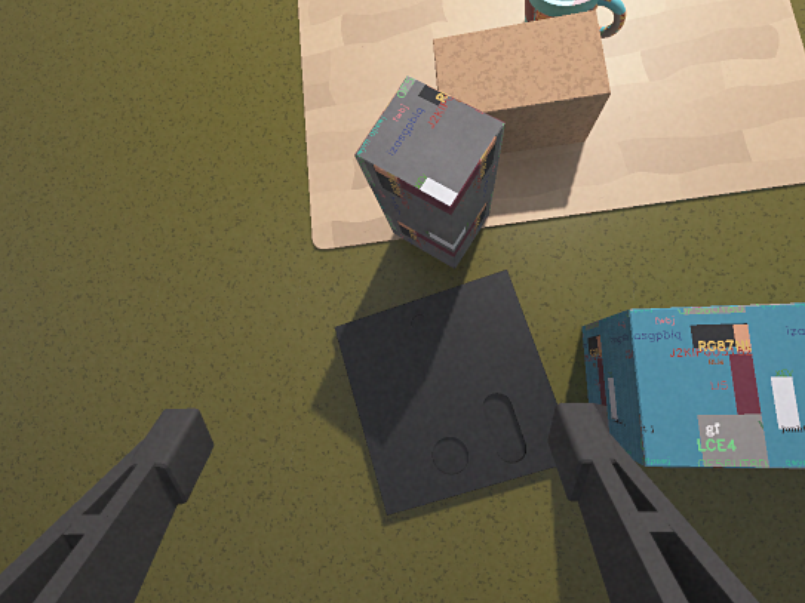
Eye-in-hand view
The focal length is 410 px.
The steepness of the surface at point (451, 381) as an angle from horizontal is 0 deg.
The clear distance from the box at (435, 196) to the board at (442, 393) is 18 mm.
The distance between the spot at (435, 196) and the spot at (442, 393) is 193 mm.
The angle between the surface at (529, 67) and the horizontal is 0 deg.
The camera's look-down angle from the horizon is 78 deg.
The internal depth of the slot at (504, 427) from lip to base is 6 mm.
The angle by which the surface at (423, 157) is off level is 0 deg.
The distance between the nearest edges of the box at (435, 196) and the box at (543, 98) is 27 mm.
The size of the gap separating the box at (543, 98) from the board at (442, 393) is 121 mm.
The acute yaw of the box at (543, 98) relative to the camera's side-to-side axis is 4 deg.
